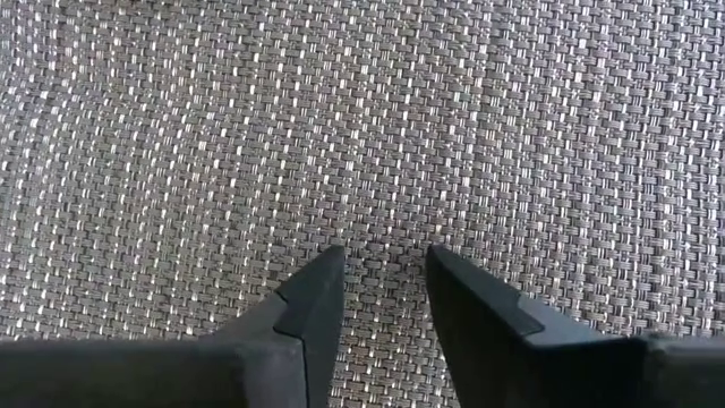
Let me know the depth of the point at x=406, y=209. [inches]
The depth is 4.3 in.
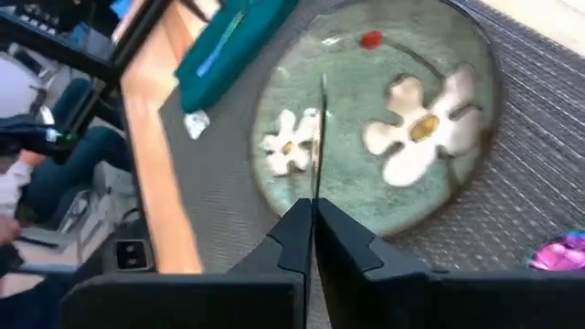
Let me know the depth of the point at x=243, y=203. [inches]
The depth is 12.6 in.
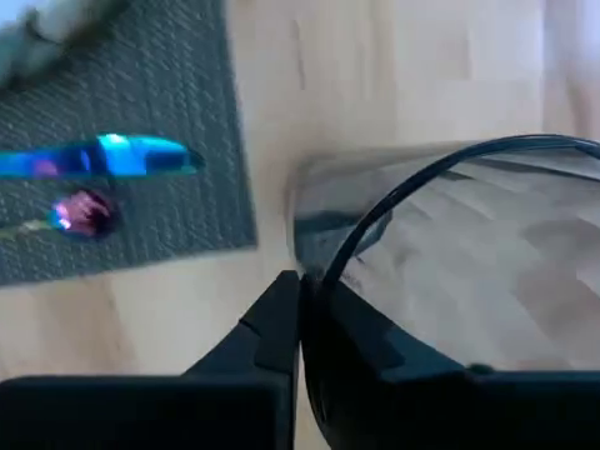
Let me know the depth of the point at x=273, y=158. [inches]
The depth is 9.2 in.
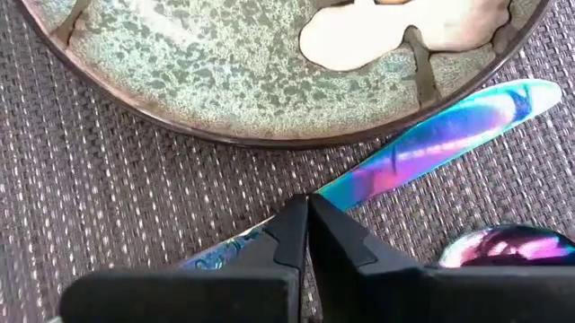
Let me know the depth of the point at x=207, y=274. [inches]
The depth is 1.4 in.
